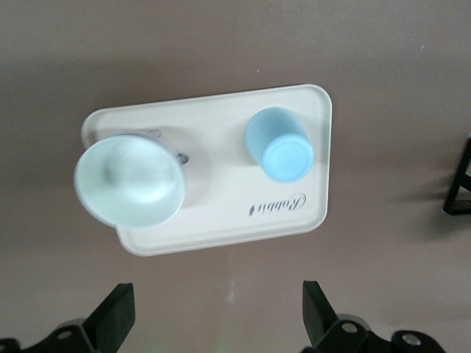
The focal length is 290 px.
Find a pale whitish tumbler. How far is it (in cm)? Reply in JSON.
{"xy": [130, 179], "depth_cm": 36.6}
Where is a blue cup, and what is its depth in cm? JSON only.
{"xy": [280, 144], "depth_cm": 29.1}
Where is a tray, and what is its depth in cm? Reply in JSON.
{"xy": [221, 220], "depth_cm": 42.9}
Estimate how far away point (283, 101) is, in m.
0.357
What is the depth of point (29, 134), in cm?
34.3
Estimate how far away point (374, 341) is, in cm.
10.2
